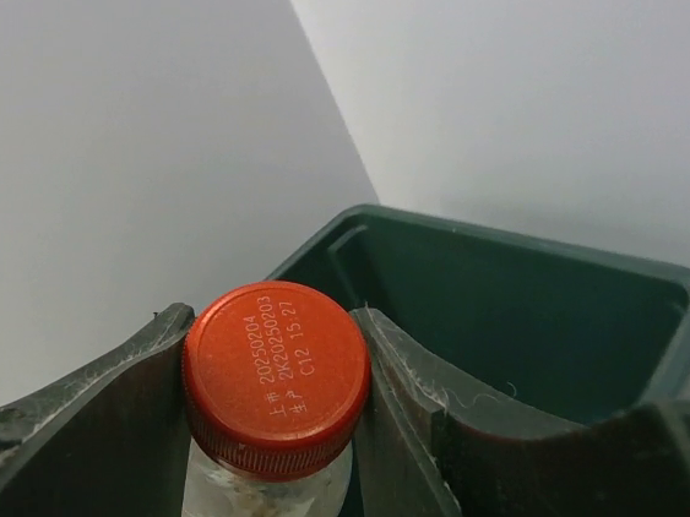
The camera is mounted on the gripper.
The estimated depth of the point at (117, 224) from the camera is 0.444 m.
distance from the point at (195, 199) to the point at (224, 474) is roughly 0.396 m
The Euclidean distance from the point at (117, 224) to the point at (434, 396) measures 0.420 m.
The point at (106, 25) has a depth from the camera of 0.395 m.
